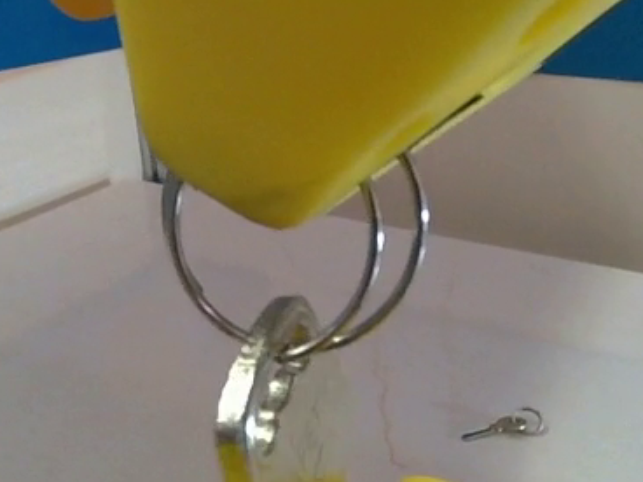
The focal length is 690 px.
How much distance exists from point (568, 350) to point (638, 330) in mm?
55

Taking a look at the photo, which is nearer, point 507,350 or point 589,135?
point 507,350

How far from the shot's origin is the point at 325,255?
0.540m

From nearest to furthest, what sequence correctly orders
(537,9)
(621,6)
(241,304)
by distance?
(537,9), (241,304), (621,6)

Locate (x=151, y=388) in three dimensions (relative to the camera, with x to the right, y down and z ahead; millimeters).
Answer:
(-95, 83, 382)

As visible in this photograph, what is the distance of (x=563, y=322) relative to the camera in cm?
44.2

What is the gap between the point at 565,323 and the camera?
44.2cm

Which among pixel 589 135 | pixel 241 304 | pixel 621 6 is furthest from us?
pixel 589 135

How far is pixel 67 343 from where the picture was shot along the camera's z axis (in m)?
0.427

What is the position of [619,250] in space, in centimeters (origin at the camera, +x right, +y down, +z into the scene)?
(25.2, 0.8, 57.7)

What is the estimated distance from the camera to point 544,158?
0.584 m

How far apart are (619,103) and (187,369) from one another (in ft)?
1.285

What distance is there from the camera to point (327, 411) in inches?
3.42

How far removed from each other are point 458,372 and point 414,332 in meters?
0.049

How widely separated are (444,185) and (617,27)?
0.638 ft

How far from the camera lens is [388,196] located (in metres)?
0.666

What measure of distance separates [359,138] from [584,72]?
56.0 centimetres

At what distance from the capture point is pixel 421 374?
39.2 centimetres

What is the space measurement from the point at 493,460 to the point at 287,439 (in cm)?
27.9

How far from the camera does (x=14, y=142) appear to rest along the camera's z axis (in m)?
0.625

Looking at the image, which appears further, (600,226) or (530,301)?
(600,226)

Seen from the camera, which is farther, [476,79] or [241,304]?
[241,304]

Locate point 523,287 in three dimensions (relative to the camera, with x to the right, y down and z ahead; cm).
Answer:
(14.4, 3.3, 49.0)
